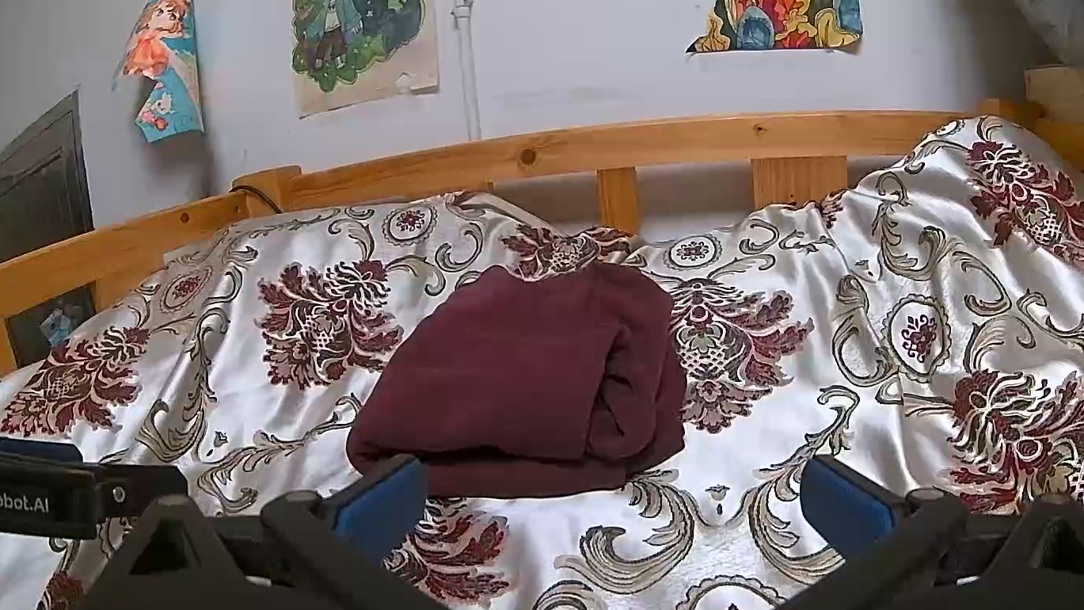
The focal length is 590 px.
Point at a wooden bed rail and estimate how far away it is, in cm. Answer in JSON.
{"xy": [797, 154], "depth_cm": 66.1}
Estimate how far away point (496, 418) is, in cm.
35.5
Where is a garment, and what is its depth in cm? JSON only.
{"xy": [551, 386], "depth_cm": 36.3}
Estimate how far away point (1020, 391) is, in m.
0.298
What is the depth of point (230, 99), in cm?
80.6
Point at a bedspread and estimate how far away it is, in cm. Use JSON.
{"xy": [973, 322], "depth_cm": 37.5}
